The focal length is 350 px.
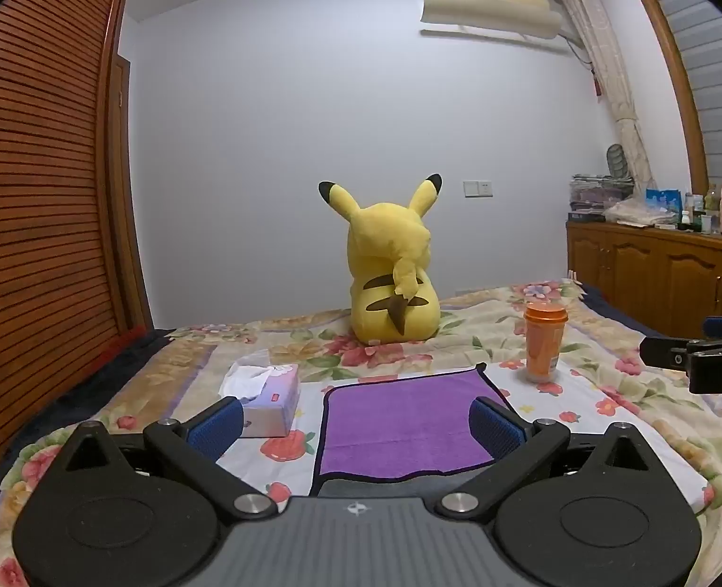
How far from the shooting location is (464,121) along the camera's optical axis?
1751 mm

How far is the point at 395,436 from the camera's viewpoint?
1.508 feet

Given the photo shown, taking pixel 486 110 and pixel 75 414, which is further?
pixel 486 110

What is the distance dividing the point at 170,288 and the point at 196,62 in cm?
136.9

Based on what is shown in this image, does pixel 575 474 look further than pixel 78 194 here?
No

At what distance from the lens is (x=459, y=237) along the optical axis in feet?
6.180

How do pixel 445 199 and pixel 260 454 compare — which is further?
pixel 445 199

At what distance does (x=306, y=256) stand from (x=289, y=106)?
0.843m

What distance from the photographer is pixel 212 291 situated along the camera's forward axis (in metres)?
1.850

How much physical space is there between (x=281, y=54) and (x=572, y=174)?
1.850m

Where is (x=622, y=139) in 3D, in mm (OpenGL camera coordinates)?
(1471, 906, -1438)

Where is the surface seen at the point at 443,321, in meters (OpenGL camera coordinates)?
(0.244, -0.081, -1.017)

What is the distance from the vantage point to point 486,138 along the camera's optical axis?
1772mm

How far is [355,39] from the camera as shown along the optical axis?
5.310ft

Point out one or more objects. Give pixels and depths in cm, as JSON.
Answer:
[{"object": "floral bedspread", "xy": [606, 384], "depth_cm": 53.1}]

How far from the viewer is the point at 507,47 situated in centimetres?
166.0

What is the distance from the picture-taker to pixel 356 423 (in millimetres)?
499

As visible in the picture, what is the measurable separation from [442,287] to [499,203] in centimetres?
59.0
